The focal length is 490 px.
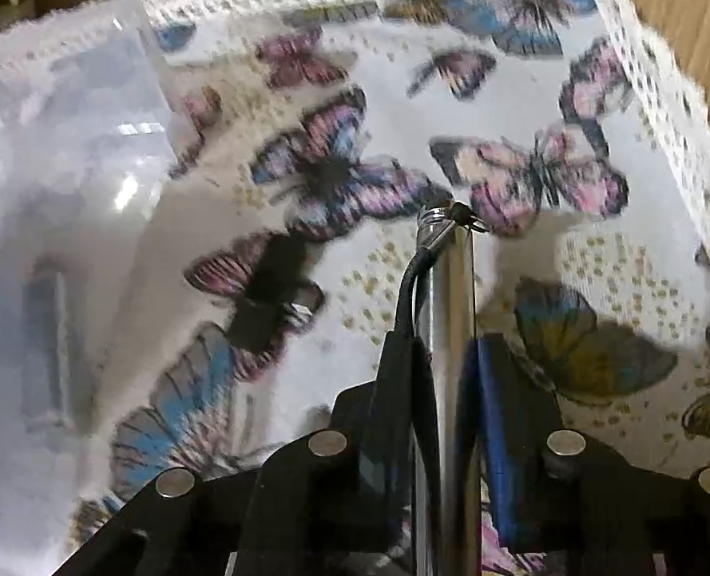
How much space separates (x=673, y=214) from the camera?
15.4 centimetres

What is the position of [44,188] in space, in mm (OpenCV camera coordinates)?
(-167, -45, 220)

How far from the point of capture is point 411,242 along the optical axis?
0.566ft

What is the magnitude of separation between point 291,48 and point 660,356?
0.730 feet

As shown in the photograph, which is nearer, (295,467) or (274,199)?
(295,467)

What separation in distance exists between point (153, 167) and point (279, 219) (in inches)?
3.01

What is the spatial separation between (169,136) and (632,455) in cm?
22.9

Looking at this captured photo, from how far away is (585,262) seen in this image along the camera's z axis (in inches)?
6.12

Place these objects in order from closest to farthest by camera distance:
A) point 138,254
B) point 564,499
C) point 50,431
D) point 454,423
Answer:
point 564,499 < point 454,423 < point 50,431 < point 138,254

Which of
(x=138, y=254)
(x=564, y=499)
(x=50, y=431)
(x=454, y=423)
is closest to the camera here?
(x=564, y=499)

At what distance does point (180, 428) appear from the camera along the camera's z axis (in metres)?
0.154

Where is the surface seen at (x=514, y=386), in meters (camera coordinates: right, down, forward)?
(0.033, 0.021, 0.098)

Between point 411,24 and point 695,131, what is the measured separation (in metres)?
0.157

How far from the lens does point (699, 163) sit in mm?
138

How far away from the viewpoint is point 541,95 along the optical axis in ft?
0.641

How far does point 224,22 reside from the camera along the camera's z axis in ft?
0.842

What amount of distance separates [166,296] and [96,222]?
0.198 ft

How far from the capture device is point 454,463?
0.335 ft

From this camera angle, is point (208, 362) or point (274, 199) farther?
point (274, 199)

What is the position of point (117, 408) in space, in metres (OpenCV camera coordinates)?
(-0.087, 0.045, 0.160)

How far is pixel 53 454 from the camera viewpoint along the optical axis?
0.154 meters

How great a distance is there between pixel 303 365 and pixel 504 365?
0.073 m

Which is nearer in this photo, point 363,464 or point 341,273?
point 363,464
